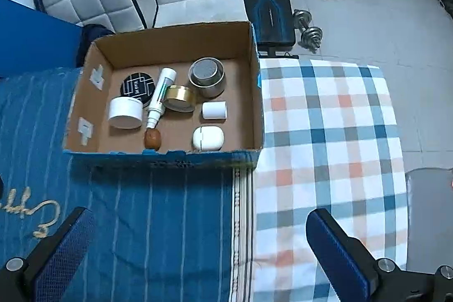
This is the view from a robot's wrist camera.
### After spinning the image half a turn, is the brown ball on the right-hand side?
Yes

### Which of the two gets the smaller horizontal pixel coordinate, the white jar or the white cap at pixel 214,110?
The white jar

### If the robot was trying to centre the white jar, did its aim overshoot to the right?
Yes

